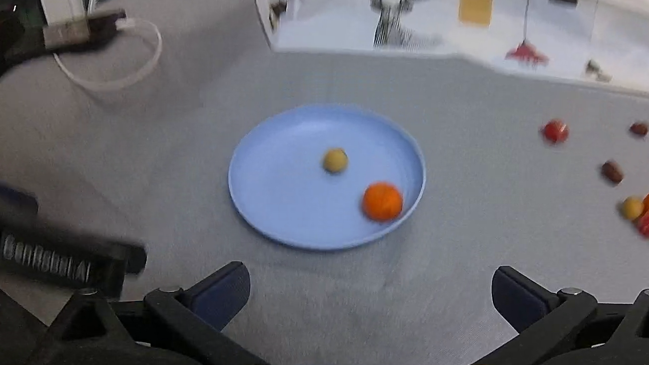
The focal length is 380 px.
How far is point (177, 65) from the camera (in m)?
0.39
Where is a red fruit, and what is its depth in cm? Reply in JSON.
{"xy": [556, 131], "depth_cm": 44.5}
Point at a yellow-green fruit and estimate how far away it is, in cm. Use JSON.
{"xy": [334, 162], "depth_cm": 39.0}
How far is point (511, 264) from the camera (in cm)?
32.5
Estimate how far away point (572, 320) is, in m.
0.07
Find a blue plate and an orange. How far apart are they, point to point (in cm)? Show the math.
Blue plate: at (281, 190), depth ≈ 37.5 cm
Orange: at (381, 203), depth ≈ 34.6 cm
Offset in the image plane ≈ 10.2 cm
Depth offset = 37.5 - 34.6 = 2.9 cm
Straight-line distance = √(offset in the image plane² + depth offset²) = √(10.2² + 2.9²) = 10.6 cm
